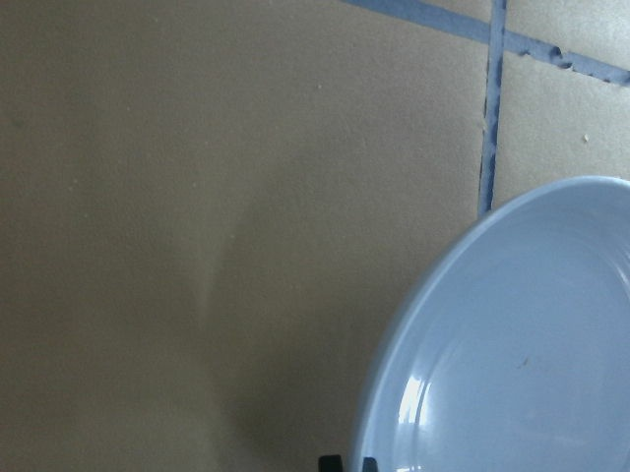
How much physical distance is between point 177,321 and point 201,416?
38mm

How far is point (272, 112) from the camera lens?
17.1 centimetres

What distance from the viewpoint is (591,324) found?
0.685ft

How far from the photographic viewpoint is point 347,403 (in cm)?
19.8

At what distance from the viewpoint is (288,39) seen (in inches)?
6.77

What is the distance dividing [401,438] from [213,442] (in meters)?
0.073

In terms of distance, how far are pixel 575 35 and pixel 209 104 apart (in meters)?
0.212

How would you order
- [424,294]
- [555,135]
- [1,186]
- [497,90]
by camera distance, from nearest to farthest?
[1,186], [424,294], [497,90], [555,135]

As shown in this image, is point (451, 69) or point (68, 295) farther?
point (451, 69)

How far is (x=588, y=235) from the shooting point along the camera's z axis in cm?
19.6

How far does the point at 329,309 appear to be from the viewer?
0.190 meters

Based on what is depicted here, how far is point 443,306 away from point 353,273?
3.9cm

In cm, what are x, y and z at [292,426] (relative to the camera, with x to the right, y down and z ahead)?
(-0.9, 7.7, 18.7)

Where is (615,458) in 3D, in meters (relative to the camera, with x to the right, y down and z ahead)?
(0.145, 0.107, 0.220)

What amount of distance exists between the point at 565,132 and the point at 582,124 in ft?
0.052

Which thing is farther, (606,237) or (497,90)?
(497,90)

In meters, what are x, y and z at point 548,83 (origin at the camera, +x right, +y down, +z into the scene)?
(0.124, -0.083, 0.244)

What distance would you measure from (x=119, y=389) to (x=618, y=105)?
0.307m

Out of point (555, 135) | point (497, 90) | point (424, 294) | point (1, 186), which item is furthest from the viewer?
point (555, 135)

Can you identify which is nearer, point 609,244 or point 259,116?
point 259,116

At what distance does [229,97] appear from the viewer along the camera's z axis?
0.536ft

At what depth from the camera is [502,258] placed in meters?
0.188

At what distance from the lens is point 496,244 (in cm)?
18.4
